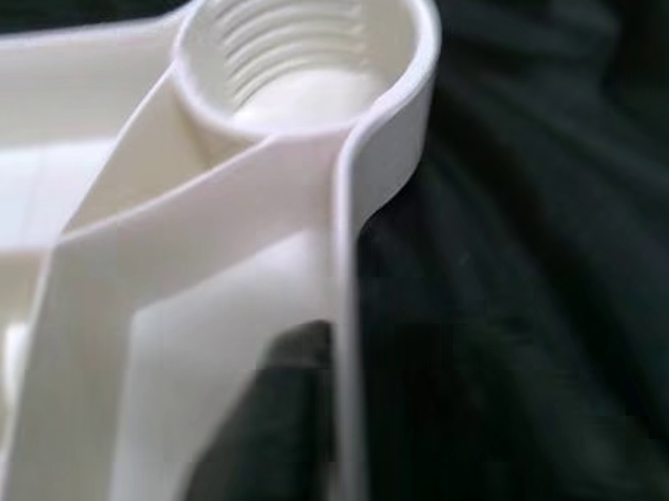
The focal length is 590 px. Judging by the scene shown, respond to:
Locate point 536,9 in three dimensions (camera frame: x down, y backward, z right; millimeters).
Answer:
(-74, -178, 62)

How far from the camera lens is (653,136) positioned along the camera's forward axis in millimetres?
149

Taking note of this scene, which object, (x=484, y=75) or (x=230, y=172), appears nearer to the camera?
(x=230, y=172)

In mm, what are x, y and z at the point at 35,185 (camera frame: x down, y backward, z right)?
(-16, -148, -74)

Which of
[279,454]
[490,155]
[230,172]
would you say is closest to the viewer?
[279,454]

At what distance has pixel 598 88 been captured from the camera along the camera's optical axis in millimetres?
159

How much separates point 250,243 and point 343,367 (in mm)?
54

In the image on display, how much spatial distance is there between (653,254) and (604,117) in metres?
0.042

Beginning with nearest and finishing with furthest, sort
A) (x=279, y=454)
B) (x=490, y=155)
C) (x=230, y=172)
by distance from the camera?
(x=279, y=454) < (x=230, y=172) < (x=490, y=155)

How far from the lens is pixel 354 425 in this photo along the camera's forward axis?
8.1 centimetres

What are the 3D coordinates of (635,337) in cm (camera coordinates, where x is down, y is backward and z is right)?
(1.9, -12.3, 6.4)

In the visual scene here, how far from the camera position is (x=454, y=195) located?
0.470ft

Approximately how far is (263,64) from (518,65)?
2.87 inches

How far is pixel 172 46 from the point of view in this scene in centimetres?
13.0

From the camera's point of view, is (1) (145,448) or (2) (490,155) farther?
(2) (490,155)

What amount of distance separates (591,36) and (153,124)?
12.7 cm

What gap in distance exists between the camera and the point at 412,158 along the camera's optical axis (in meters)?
0.139

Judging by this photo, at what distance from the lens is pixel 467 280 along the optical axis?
13.1 cm

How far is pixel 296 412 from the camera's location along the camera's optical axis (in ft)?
0.224

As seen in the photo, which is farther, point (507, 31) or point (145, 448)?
point (507, 31)

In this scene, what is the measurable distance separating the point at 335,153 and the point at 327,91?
36 mm

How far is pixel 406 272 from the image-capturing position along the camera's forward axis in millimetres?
128
